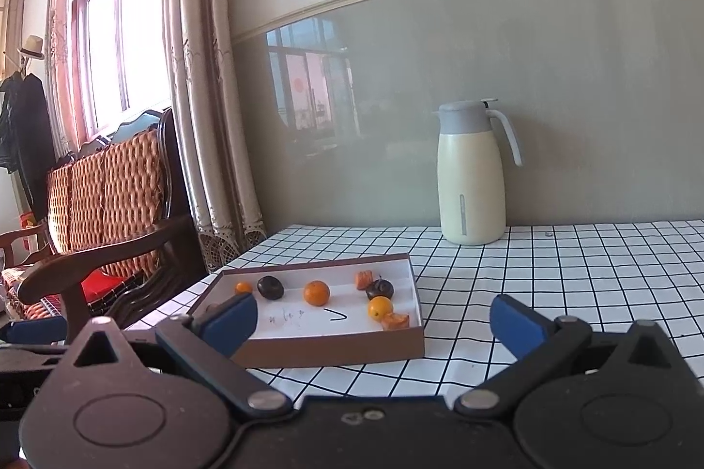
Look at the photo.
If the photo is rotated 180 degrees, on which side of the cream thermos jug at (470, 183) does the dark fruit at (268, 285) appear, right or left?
right
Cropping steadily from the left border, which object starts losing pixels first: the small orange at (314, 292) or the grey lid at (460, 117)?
the small orange
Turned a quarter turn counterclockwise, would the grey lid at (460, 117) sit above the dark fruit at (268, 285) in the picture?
yes
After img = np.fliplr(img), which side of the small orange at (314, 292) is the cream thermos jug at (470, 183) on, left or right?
left
